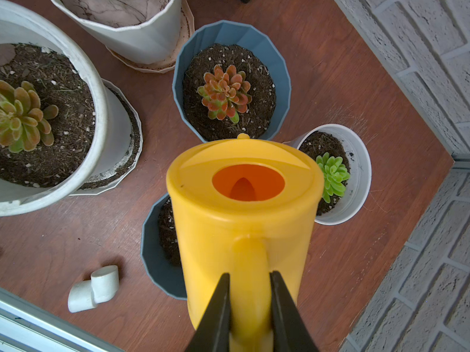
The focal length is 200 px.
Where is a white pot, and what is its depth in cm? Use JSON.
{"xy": [146, 42], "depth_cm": 23.1}
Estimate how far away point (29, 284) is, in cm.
29.8
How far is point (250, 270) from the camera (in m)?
0.06
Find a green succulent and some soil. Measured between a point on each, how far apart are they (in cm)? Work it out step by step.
Green succulent: pixel (331, 165), depth ≈ 28.7 cm
Soil: pixel (215, 129), depth ≈ 26.5 cm
Difference in the image plane ≈ 16.9 cm
Depth difference = 28.7 − 26.5 = 2.2 cm
Straight-line distance = √(difference in the image plane² + depth difference²) = √(16.9² + 2.2²) = 17.0 cm
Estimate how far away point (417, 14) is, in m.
0.35
